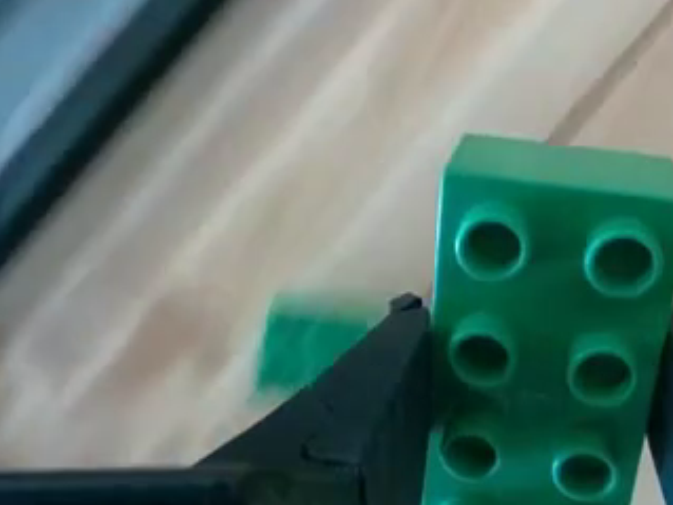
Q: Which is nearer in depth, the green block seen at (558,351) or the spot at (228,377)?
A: the green block seen at (558,351)
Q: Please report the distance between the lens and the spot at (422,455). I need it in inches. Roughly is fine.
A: 3 in
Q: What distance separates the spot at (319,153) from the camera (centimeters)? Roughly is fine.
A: 24 cm
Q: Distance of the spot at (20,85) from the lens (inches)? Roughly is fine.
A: 11 in
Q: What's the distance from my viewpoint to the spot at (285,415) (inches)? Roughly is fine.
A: 3 in
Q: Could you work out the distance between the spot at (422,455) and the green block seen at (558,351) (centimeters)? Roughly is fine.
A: 2 cm
